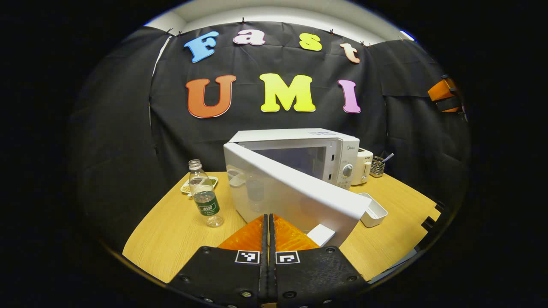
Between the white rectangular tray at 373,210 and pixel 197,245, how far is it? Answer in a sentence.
I get 0.535 metres.
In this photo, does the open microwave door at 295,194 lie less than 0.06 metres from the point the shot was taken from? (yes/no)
No
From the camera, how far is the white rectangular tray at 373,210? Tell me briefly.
0.324 metres or so.
